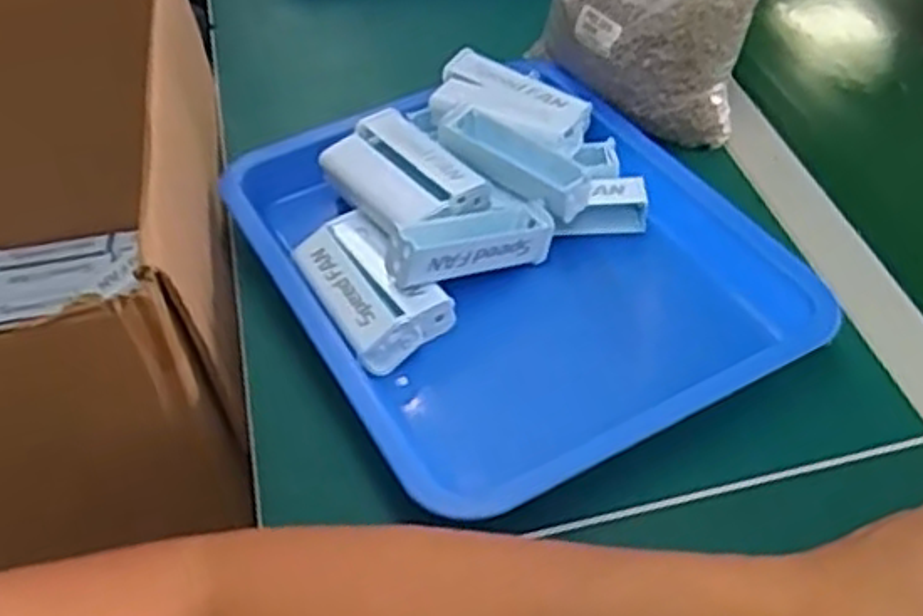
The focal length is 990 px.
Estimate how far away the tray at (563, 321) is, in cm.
61.3
